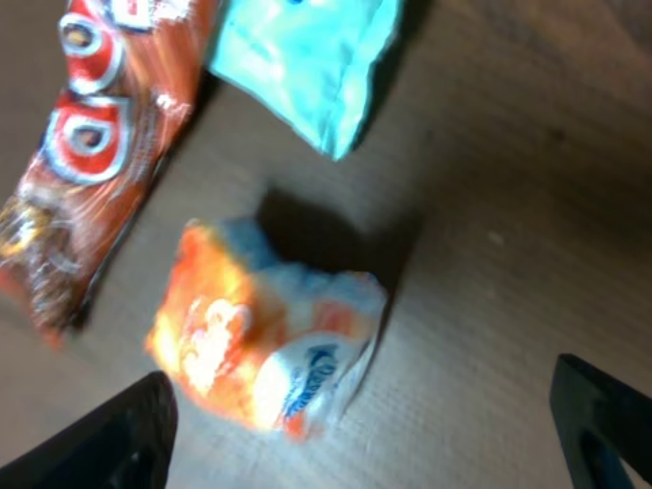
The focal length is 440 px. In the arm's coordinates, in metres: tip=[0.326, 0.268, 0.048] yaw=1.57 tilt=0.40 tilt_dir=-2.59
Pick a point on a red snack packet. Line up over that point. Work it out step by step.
Red snack packet: at (132, 40)
Going straight down, the gripper lands at: (382, 340)
Offset right in the picture ≈ -0.072 m
Offset up in the picture ≈ 0.090 m
Picture right, in the arm's axes = (cos(yaw), sin(yaw)) = (cos(1.57), sin(1.57)) = (0.001, 1.000)
Picture up, in the arm's axes = (-sin(yaw), cos(yaw)) = (-1.000, 0.001)
Move = offset right · picture right + offset up · picture up = -0.072 · (0.001, 1.000) + 0.090 · (-1.000, 0.001) = (-0.090, -0.072) m
New position = tip + move = (0.326, 0.268) + (-0.090, -0.072) = (0.236, 0.196) m
Distance to move = √((-0.090)² + (-0.072)²) = 0.115 m
Already lined up (within 0.02 m)? 0.115 ≥ 0.02, so no
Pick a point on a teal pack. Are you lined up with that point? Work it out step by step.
Teal pack: at (298, 49)
Going straight down, the gripper lands at: (382, 340)
Offset right in the picture ≈ -0.022 m
Offset up in the picture ≈ 0.085 m
Picture right, in the arm's axes = (cos(yaw), sin(yaw)) = (cos(1.57), sin(1.57)) = (0.001, 1.000)
Picture up, in the arm's axes = (-sin(yaw), cos(yaw)) = (-1.000, 0.001)
Move = offset right · picture right + offset up · picture up = -0.022 · (0.001, 1.000) + 0.085 · (-1.000, 0.001) = (-0.085, -0.022) m
New position = tip + move = (0.326, 0.268) + (-0.085, -0.022) = (0.241, 0.246) m
Distance to move = √((-0.085)² + (-0.022)²) = 0.088 m
Lined up (within 0.02 m)? 0.088 ≥ 0.02, so no
